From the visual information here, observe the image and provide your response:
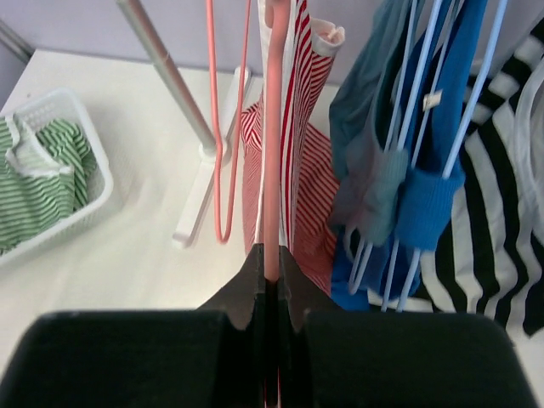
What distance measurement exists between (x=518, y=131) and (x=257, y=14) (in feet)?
1.355

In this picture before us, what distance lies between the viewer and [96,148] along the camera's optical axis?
1.779 ft

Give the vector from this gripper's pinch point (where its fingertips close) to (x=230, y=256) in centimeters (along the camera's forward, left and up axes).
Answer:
(41.2, 7.3, -6.2)

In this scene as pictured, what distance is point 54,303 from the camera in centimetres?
57.4

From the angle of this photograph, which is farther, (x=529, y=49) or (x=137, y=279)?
(x=137, y=279)

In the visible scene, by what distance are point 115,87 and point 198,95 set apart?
19.4 cm

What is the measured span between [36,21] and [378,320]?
921 millimetres

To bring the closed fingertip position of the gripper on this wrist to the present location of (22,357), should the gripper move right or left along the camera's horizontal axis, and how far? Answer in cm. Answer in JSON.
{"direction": "left", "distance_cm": 2.2}

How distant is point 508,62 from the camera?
336 millimetres

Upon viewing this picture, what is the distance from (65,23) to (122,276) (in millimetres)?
530

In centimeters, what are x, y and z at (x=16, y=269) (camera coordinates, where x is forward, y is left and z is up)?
(59.8, 47.1, -11.3)

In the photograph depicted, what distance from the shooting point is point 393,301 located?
0.349 m

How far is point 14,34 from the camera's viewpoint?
74.8cm

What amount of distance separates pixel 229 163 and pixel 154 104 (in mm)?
221

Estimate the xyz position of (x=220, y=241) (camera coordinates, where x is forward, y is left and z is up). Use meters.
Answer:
(0.581, 0.095, -0.059)

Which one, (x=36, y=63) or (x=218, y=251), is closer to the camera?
(x=218, y=251)

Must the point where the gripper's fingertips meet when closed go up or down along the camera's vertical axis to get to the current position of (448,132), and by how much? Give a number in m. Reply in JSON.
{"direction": "up", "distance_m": 0.073}

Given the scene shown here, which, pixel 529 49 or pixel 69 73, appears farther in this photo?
pixel 69 73

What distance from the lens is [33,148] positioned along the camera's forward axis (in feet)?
1.859

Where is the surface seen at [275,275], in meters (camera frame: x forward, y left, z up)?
(0.104, 0.000, -0.021)

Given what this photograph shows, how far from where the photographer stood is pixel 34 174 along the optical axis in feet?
1.854

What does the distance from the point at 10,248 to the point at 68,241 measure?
0.087m

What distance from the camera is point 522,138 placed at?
32.1 centimetres

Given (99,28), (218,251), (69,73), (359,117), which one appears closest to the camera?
(359,117)

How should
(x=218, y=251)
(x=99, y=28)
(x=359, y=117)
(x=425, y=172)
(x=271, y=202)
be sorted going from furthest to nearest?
(x=99, y=28), (x=218, y=251), (x=359, y=117), (x=425, y=172), (x=271, y=202)

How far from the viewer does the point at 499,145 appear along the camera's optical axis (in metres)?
0.339

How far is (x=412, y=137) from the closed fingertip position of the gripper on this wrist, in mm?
187
